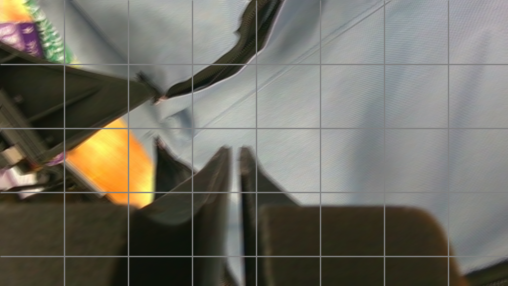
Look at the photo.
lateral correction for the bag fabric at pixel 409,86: Right: 103 mm.
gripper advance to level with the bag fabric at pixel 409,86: 48 mm.
